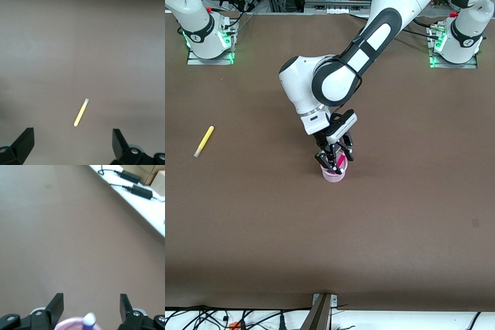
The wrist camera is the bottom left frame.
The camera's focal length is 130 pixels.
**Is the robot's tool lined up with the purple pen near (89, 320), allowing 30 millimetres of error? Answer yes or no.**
no

